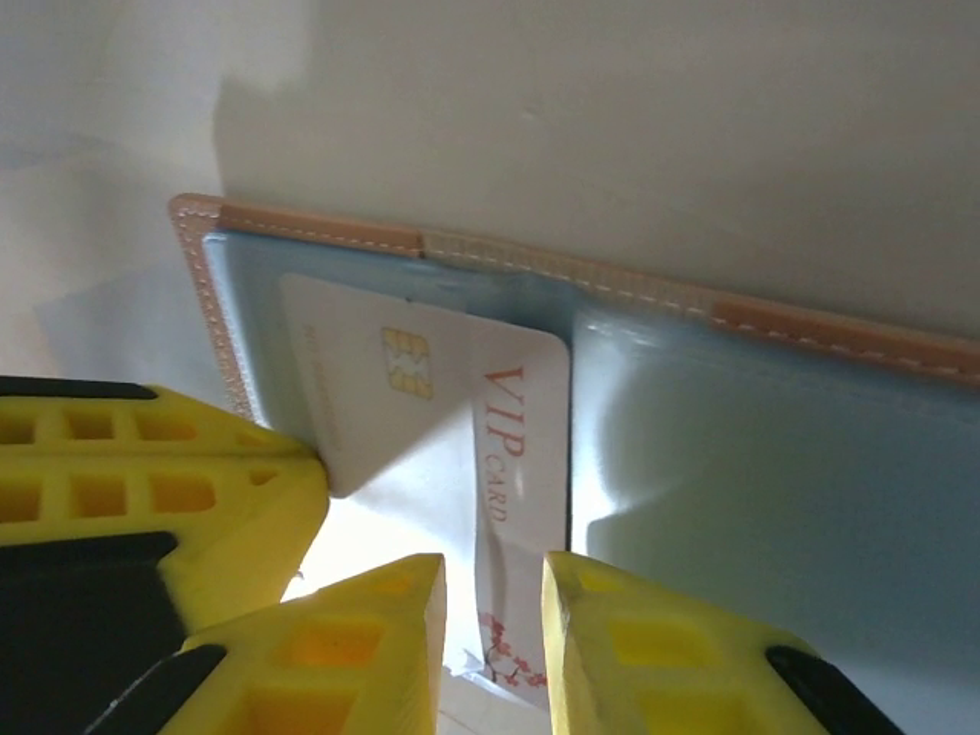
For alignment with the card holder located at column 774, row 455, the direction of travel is right.
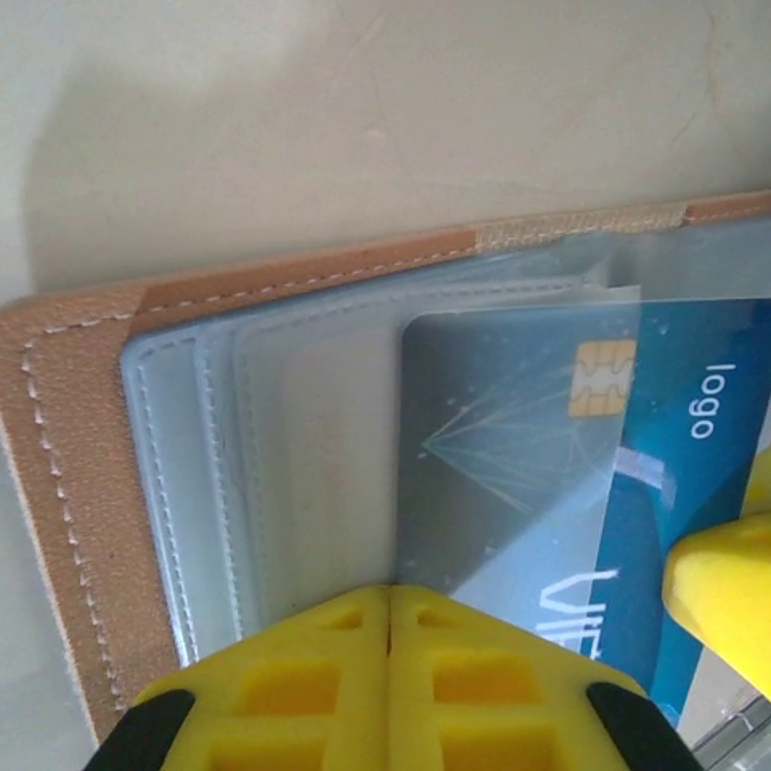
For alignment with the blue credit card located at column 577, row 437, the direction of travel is right.
